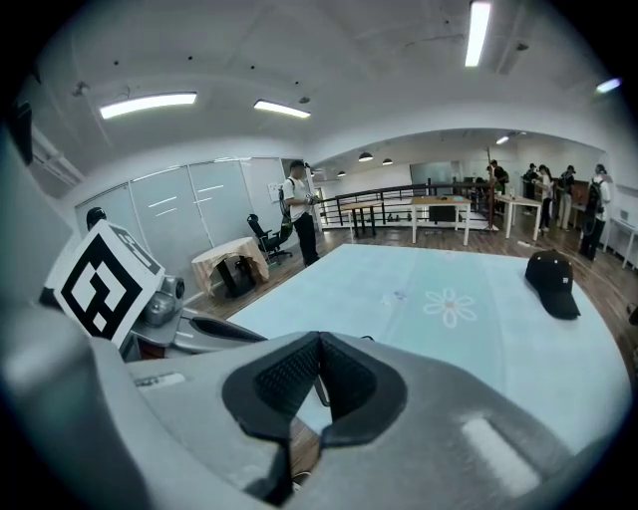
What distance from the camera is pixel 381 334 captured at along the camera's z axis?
320mm

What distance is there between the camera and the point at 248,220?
2674 mm

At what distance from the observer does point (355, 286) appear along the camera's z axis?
0.52 metres

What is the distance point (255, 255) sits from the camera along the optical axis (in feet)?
7.22

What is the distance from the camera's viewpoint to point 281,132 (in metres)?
3.25

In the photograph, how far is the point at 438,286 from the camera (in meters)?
0.41

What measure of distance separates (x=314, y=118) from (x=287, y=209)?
3.46m

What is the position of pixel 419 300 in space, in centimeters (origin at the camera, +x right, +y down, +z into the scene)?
(27.9, 12.3, 38.4)

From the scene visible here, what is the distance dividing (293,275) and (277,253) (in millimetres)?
993

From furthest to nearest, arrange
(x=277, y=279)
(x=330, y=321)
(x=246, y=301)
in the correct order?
1. (x=277, y=279)
2. (x=246, y=301)
3. (x=330, y=321)

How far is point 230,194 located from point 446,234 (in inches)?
172.75

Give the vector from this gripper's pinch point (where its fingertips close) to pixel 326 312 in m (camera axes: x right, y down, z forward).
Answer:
(0.018, 0.108, 0.324)

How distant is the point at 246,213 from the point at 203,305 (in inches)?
78.18

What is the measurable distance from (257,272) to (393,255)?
2503mm

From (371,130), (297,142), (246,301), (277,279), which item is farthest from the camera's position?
(297,142)

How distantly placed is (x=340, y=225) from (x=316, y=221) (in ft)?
2.58

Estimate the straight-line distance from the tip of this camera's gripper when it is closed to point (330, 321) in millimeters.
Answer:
316

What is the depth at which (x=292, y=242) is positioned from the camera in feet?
13.09

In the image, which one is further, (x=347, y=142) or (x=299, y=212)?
(x=347, y=142)

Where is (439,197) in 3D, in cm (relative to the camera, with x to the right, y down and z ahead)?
(208.3, -107.9, 219.9)

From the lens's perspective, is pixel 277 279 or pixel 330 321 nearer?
pixel 330 321

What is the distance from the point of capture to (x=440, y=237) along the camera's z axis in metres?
2.45

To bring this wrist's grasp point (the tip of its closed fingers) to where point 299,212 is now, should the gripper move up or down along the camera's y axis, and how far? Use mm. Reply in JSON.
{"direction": "up", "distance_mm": 678}

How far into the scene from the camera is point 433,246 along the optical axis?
2.19 metres

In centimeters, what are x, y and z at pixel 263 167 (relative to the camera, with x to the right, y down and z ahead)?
(-138.4, -211.6, 309.8)

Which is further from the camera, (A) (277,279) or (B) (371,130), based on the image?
(B) (371,130)

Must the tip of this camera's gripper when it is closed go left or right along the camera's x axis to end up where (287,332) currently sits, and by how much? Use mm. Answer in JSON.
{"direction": "left", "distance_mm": 89}
